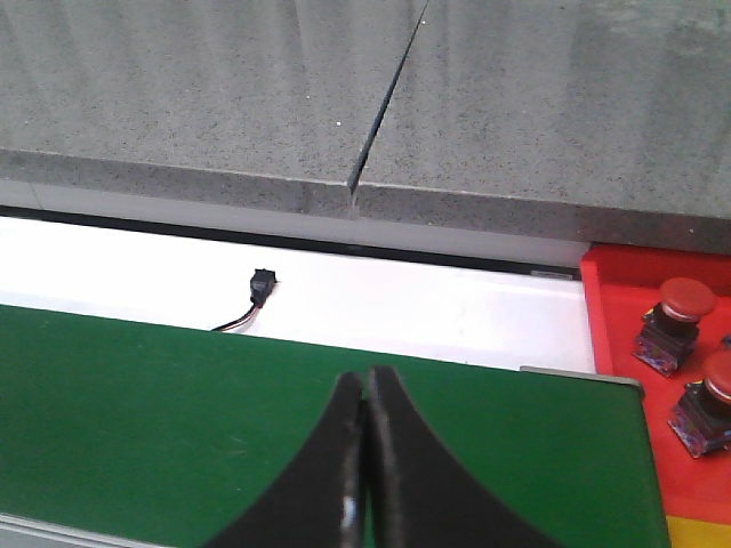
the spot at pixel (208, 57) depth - 725 mm
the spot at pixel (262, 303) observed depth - 524 mm
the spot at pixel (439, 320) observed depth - 506 mm
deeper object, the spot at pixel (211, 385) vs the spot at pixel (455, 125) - the spot at pixel (455, 125)
